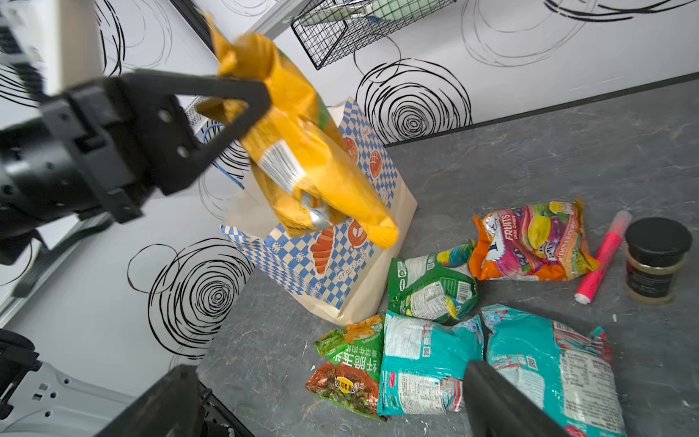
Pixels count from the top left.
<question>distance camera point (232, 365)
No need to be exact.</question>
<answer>Point (232, 365) lies at roughly 64 centimetres from the camera.</answer>
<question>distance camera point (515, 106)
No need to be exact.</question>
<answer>Point (515, 106) lies at roughly 64 centimetres from the camera.</answer>
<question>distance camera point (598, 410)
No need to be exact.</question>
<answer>Point (598, 410) lies at roughly 29 centimetres from the camera.</answer>
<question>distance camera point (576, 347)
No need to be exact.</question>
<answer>Point (576, 347) lies at roughly 31 centimetres from the camera.</answer>
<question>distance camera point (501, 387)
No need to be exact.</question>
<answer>Point (501, 387) lies at roughly 8 centimetres from the camera.</answer>
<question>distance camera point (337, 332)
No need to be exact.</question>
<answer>Point (337, 332) lies at roughly 47 centimetres from the camera.</answer>
